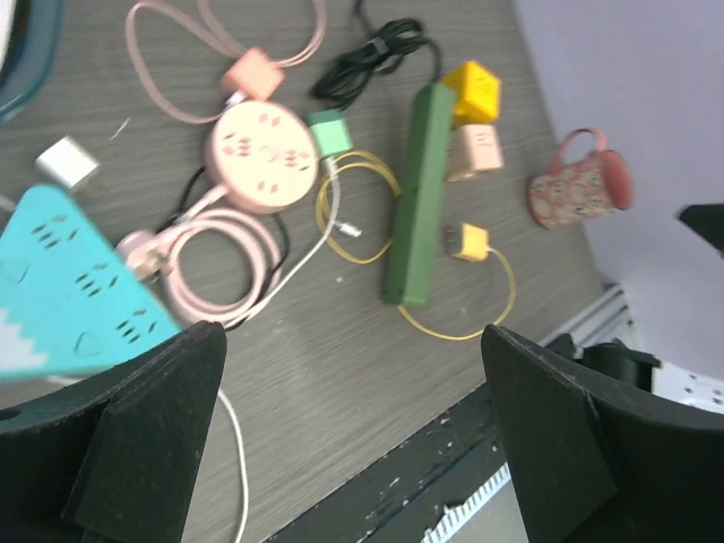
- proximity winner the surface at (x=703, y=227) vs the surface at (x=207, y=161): the surface at (x=703, y=227)
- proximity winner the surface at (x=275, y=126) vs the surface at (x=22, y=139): the surface at (x=22, y=139)
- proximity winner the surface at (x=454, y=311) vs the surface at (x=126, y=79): the surface at (x=126, y=79)
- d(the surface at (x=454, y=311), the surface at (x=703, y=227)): 28.0cm
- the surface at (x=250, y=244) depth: 40.4cm
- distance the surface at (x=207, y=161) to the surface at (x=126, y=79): 9.4cm
